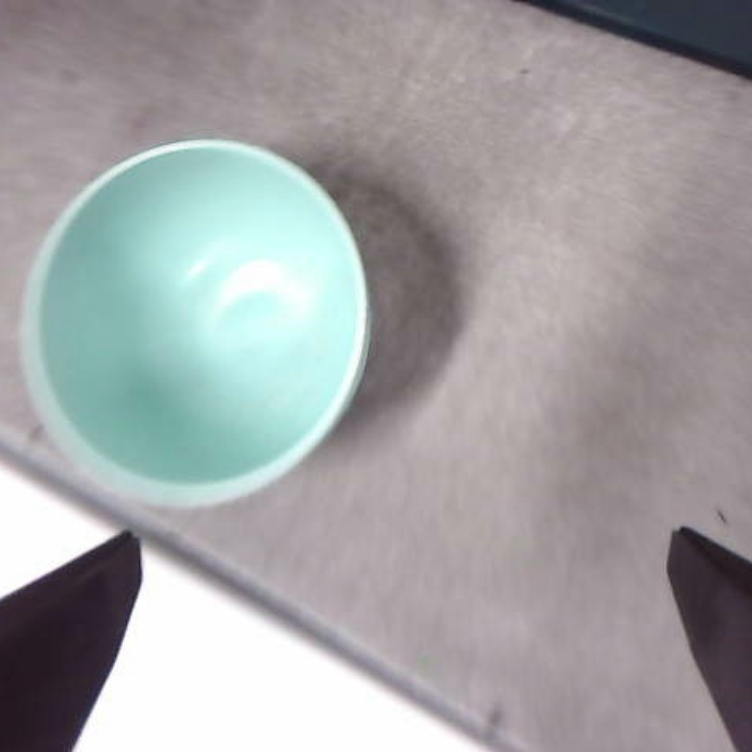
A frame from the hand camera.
<question>What's the approach distance from the fingertips to the mint-green bowl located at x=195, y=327? Use a full sentence.</question>
<answer>Along where the gripper points, the separation between its tips and the mint-green bowl is 16.8 centimetres.</answer>
<question>With respect to the gripper, is the mint-green bowl located on the left or on the right? Use a full sentence.</question>
<answer>In the photo, the mint-green bowl is found to the left of the gripper.</answer>
